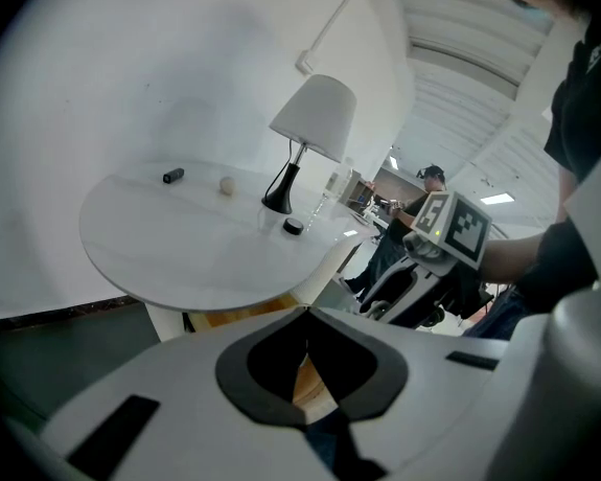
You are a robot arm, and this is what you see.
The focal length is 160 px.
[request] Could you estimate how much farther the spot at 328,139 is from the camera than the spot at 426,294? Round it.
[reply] By about 0.18 metres.
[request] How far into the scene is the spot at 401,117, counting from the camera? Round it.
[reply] That's 1.54 metres.
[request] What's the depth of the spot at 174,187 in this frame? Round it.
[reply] Maybe 0.30 metres.
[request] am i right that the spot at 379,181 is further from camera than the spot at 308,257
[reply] yes
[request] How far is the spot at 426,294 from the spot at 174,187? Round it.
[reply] Estimated: 0.49 metres.
